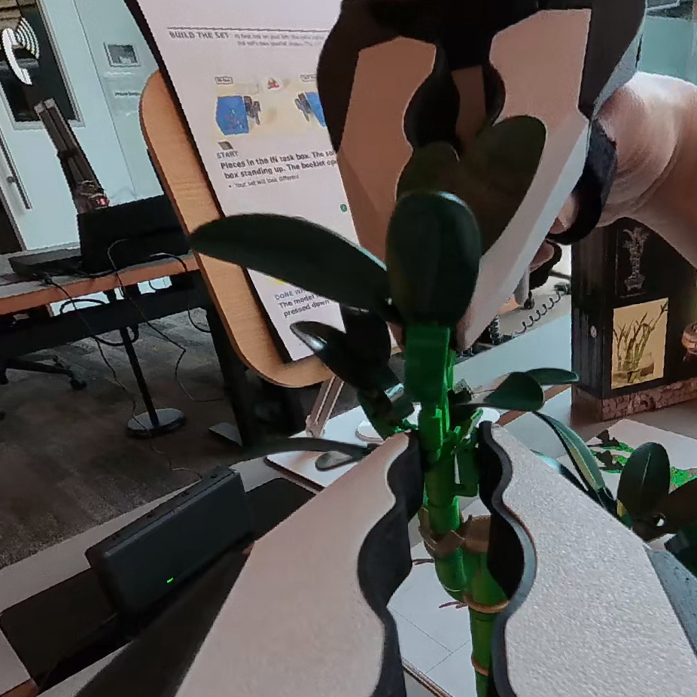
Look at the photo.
the spot at 597,64 observed depth (mm): 160
the spot at 340,560 depth value (mm): 89
larger camera distance the spot at 11,643 or the spot at 434,650: spot at 11,643
the spot at 643,290 depth value (mm): 586
the spot at 434,650 to the spot at 597,64 dist (mm): 322
